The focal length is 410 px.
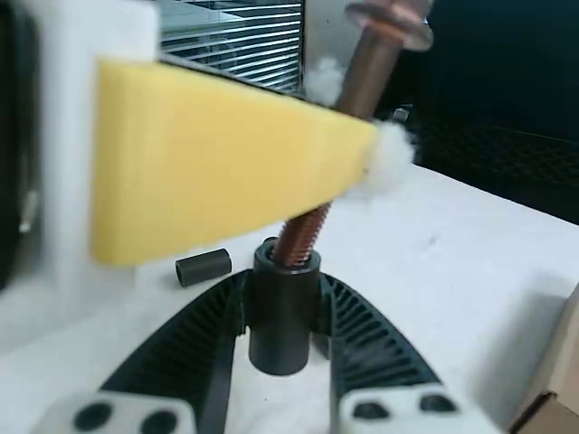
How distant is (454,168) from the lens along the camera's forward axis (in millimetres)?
793

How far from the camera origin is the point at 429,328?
0.886 ft

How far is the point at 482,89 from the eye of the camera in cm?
70.8

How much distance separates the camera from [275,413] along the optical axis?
20.5cm

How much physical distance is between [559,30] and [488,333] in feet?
1.817

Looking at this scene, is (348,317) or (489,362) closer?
(348,317)

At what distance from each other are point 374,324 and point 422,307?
0.654 feet

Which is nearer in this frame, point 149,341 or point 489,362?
point 149,341

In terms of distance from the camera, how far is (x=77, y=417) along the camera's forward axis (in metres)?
0.070

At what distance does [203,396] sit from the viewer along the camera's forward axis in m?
0.079

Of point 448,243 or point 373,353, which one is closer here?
point 373,353

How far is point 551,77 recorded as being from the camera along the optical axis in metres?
0.640

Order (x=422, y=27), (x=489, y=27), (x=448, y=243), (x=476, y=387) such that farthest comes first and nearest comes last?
(x=489, y=27), (x=448, y=243), (x=476, y=387), (x=422, y=27)

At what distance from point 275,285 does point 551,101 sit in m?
0.714

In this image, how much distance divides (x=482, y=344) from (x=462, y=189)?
0.217m

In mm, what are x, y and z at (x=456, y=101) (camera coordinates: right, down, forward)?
(288, -210, 742)

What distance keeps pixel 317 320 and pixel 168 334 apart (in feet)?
0.143

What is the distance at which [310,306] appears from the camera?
0.116m

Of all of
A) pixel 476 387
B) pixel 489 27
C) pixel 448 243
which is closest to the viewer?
pixel 476 387

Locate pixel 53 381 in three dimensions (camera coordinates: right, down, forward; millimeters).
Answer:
(-121, 81, 202)

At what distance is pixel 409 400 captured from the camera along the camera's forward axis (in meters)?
0.075

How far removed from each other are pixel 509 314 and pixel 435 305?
55 mm

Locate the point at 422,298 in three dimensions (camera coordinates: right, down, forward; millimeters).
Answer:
(89, 58, 293)
